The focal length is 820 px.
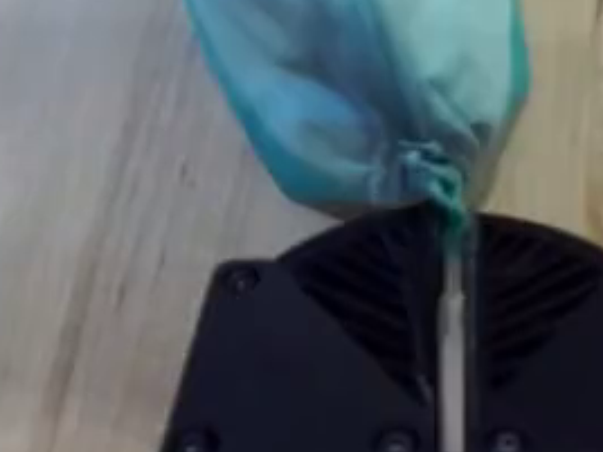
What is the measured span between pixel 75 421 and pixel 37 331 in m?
0.026

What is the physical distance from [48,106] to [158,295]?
2.57 inches

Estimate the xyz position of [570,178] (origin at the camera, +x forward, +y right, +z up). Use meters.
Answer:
(0.227, 0.077, 0.013)

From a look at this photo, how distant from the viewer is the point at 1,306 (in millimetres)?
239

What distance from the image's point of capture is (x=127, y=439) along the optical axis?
22.7 centimetres

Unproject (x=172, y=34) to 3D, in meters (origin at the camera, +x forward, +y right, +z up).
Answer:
(0.251, -0.038, 0.057)

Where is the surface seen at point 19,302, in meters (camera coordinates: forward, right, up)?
(0.239, -0.074, -0.020)

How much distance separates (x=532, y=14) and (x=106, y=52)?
12.7 centimetres

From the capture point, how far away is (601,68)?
0.233 meters

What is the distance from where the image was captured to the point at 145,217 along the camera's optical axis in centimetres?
24.0

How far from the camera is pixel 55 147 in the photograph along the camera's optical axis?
9.74 inches

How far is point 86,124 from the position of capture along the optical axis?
0.248m

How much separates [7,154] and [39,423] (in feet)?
0.246

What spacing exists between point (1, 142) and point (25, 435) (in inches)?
3.18

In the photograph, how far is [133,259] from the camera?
237 mm

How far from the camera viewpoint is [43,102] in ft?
0.824

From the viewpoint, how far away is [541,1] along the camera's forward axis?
24.0 centimetres
